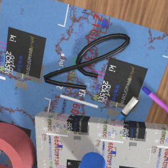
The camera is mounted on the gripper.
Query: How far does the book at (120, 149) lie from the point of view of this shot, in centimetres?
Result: around 30.7 cm
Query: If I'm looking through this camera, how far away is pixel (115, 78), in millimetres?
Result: around 311 mm
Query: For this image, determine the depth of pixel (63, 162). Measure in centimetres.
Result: around 33.4 cm
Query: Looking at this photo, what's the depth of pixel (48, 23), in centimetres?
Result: around 31.7 cm
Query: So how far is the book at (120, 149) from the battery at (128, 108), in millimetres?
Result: around 67 mm
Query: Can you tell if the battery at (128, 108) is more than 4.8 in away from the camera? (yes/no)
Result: yes
